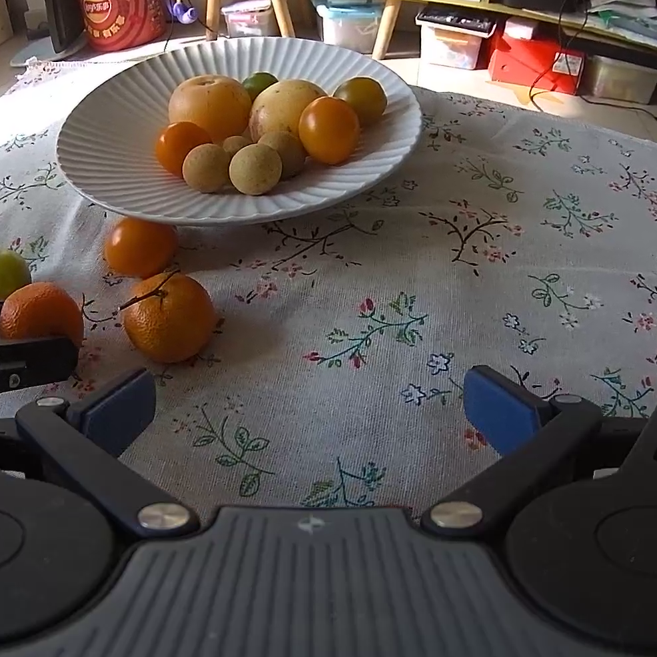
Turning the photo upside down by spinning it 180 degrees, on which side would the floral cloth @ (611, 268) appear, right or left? Left
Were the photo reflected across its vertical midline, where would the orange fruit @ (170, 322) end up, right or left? Right
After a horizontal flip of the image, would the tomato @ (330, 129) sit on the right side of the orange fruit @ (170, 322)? No
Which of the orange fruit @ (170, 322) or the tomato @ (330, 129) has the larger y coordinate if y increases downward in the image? The orange fruit
